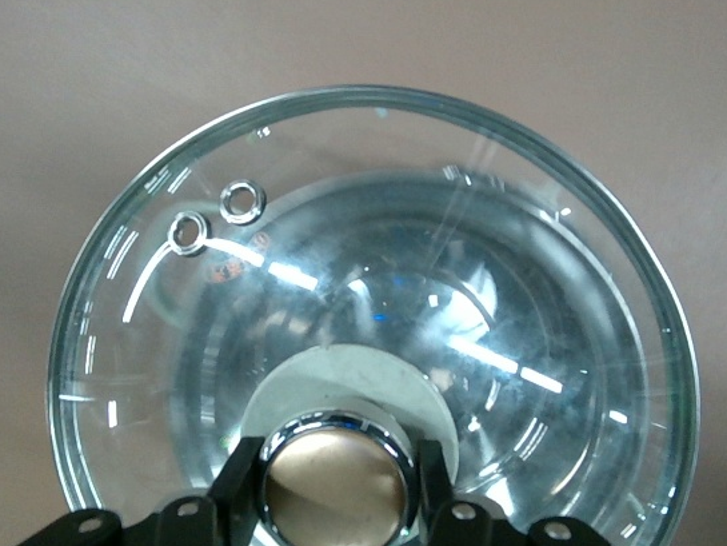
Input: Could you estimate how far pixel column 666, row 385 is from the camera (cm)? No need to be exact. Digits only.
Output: 19
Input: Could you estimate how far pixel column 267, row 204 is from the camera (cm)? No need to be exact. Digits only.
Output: 19
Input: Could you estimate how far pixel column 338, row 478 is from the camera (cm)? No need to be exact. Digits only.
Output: 13
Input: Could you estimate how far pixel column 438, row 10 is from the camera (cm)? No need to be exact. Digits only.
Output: 35
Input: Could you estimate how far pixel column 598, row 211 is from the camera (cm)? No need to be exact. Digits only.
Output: 19
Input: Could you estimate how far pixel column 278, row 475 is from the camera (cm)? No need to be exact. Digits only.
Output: 13
